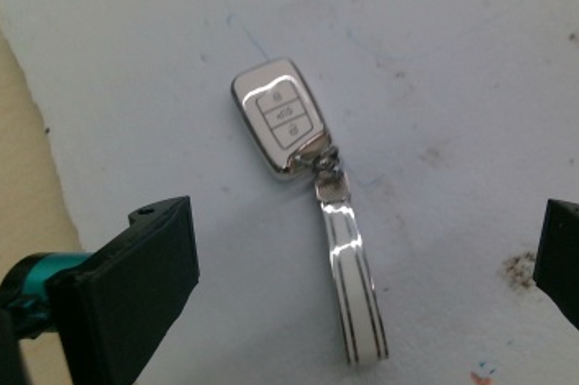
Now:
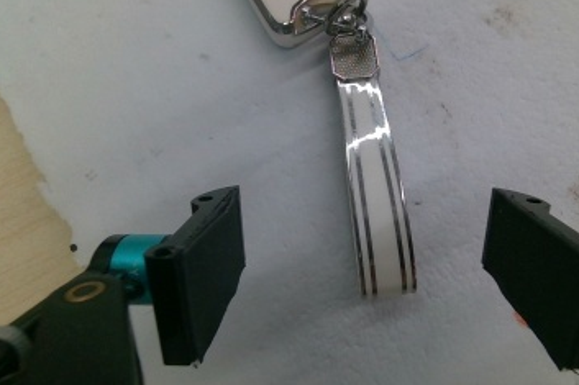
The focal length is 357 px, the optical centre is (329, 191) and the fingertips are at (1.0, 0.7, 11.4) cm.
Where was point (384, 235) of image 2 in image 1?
[362, 318]
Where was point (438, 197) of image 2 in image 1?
[401, 283]
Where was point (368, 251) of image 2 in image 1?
[350, 330]
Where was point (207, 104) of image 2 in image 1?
[226, 222]
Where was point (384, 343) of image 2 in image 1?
out of view
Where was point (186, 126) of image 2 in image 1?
[209, 240]
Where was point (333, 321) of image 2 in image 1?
out of view
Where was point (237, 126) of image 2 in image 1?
[248, 238]
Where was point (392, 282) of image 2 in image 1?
[371, 353]
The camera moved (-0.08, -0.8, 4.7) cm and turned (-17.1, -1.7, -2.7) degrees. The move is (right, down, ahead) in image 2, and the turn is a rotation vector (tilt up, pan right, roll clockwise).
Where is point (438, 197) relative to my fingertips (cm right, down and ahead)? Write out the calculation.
In image 1: (401, 283)
Lens distortion: small
Corrected for the turn = (401, 283) rotated by (17.1, 1.7, 2.7) degrees = (408, 178)
Disparity in x = 408 - 438 = -30 px
Pixels from centre = 408 - 329 = 79 px
Depth = (focal length · move right - pixels from centre · move ahead) / disparity = (357 · (-0.08) - 79 · 4.7) / (-30) = (-28.56 - 371.3) / (-30) = -399.86 / (-30) = 13.3 cm
Right of the camera = (x - centre x) · depth / focal length = (438 - 329) · 13.3 / 357 = 4.1 cm
Down from the camera = (y - centre y) · depth / focal length = (197 - 191) · 13.3 / 357 = 0.2 cm
From the fingertips = (right, down, depth) - fingertips = (4.1, 0.2, 13.3) - (1.0, 0.7, 11.4) = (3.1, -0.5, 1.9) cm
Between the fingers? no
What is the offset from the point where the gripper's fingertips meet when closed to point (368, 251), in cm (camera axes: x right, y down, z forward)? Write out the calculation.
In image 1: (350, 330)
Lens distortion: small
Corrected for the turn = (350, 330) rotated by (17.1, 1.7, 2.7) degrees = (355, 218)
Disparity in y = 218 - 251 = -33 px
Pixels from centre = 218 - 191 = 27 px
Depth = (focal length · move down - pixels from centre · move ahead) / disparity = (357 · (-0.8) - 27 · 4.7) / (-33) = (-285.6 - 126.9) / (-33) = -412.5 / (-33) = 12.5 cm
Right of the camera = (x - centre x) · depth / focal length = (368 - 329) · 12.5 / 357 = 1.4 cm
Down from the camera = (y - centre y) · depth / focal length = (251 - 191) · 12.5 / 357 = 2.1 cm
From the fingertips = (right, down, depth) - fingertips = (1.4, 2.1, 12.5) - (1.0, 0.7, 11.4) = (0.4, 1.4, 1.1) cm
Between the fingers? maybe
